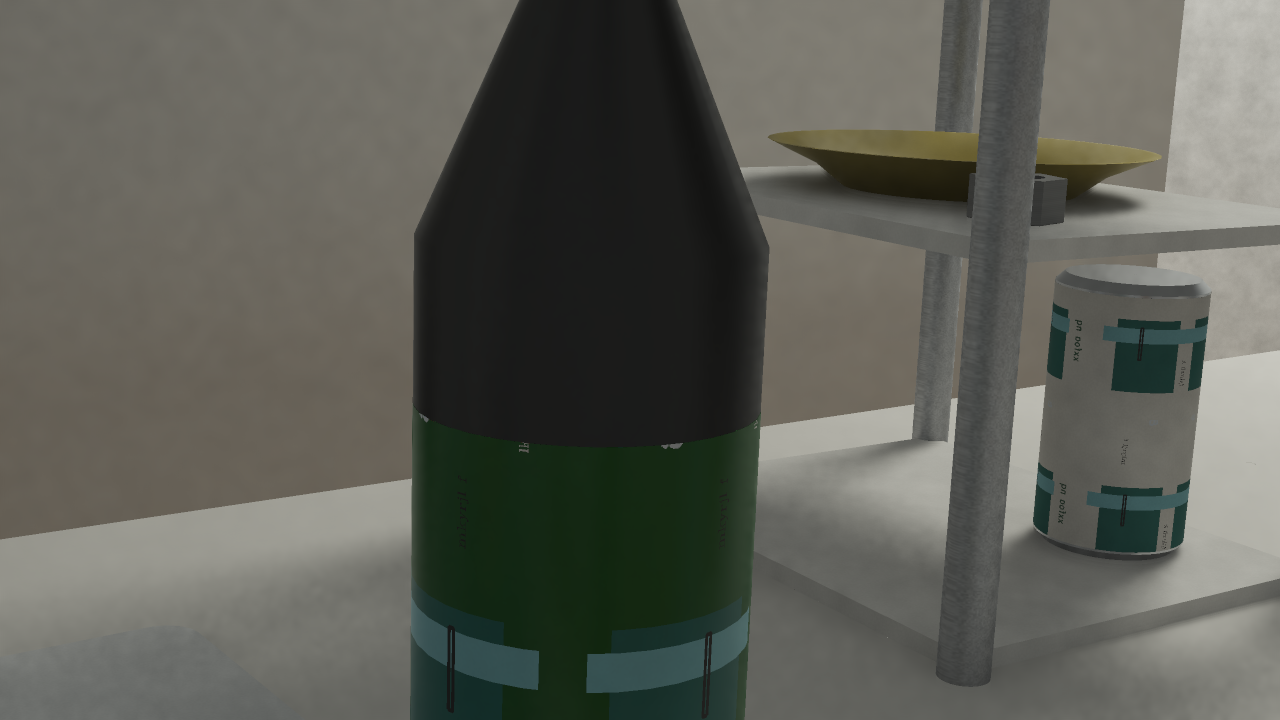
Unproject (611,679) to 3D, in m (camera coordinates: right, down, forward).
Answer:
(-0.006, 0.065, 0.330)

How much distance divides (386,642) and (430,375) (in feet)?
0.984

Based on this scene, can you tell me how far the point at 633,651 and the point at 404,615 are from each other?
324mm

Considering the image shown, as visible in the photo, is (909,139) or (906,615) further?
(909,139)

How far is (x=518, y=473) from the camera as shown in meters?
0.322

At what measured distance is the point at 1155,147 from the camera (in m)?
1.457

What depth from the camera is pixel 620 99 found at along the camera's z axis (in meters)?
0.319

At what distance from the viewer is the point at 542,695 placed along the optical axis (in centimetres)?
33.1

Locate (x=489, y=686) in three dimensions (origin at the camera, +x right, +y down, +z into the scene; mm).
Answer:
(-31, 67, 334)

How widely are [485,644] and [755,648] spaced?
299 millimetres

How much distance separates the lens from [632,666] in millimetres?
331

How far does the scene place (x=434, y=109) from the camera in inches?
40.89

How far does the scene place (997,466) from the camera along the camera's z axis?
573mm

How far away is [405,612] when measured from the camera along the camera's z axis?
64.1 cm

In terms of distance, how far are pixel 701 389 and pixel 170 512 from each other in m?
0.733

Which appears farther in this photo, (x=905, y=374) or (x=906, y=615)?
(x=905, y=374)

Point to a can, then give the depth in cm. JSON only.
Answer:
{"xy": [1120, 410], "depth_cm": 69.4}

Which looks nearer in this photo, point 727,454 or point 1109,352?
point 727,454
